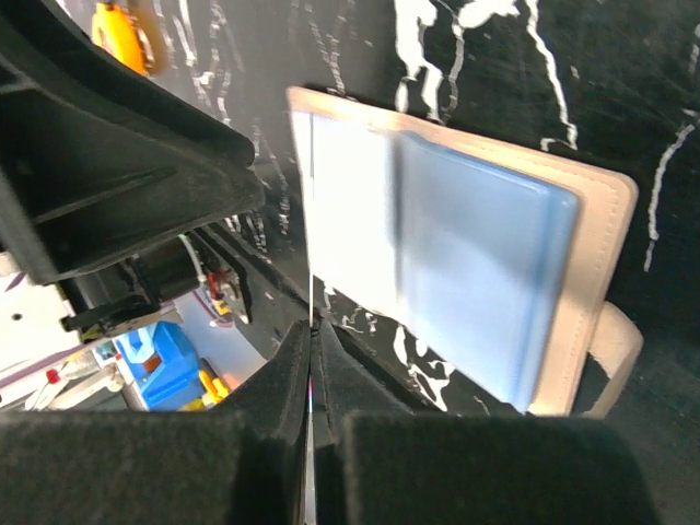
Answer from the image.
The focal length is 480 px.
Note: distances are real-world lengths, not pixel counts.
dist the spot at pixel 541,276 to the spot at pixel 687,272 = 4 centimetres
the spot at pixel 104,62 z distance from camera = 17 centimetres
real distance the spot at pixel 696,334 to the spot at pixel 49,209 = 19 centimetres
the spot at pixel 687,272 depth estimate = 13 centimetres
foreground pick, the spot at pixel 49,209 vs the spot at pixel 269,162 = the spot at pixel 49,209
